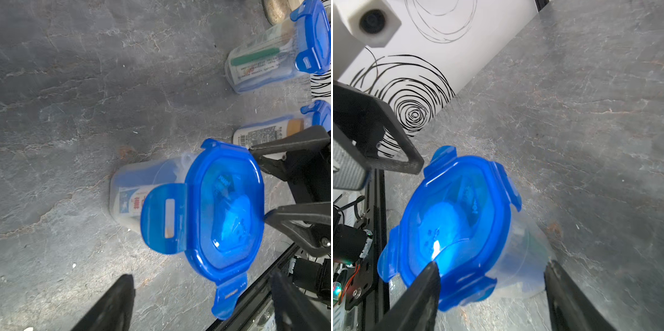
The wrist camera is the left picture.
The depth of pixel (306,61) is 0.239 m.
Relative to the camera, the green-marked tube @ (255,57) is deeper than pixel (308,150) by 0.117 m.
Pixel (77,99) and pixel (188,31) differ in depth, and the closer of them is pixel (77,99).
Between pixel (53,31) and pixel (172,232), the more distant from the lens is pixel (53,31).
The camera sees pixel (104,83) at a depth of 0.238 m.
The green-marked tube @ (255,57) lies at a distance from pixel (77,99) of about 0.252 m.
